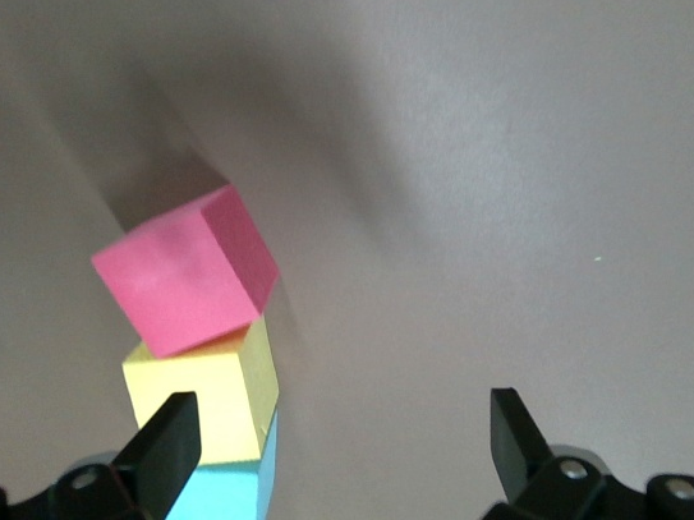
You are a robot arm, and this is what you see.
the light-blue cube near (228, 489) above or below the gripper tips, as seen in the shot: below
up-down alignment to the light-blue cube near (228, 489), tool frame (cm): down by 10
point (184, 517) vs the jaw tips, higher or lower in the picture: lower
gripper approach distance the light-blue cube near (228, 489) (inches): 3
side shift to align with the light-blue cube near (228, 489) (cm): left by 7
